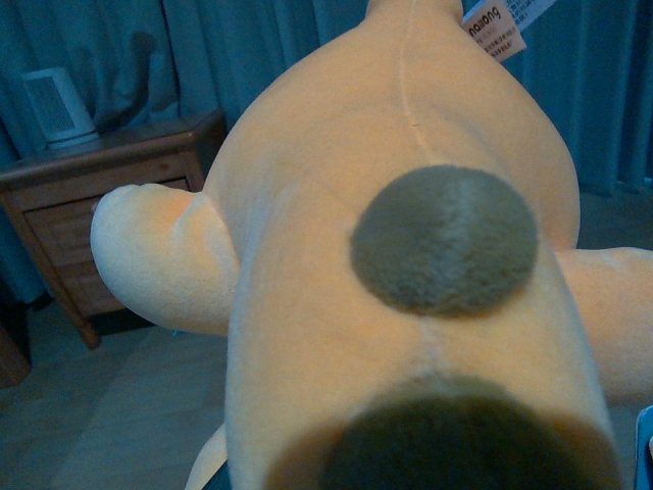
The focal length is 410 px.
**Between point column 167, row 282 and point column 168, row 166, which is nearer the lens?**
point column 167, row 282

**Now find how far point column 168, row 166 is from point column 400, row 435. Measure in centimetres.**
92.8cm

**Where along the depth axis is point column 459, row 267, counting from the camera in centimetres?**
7.6cm

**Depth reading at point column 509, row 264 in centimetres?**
8.1cm

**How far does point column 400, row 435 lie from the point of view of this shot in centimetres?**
7.1cm

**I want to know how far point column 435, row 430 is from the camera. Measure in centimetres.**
7.0cm

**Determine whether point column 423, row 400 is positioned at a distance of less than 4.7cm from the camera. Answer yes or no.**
no

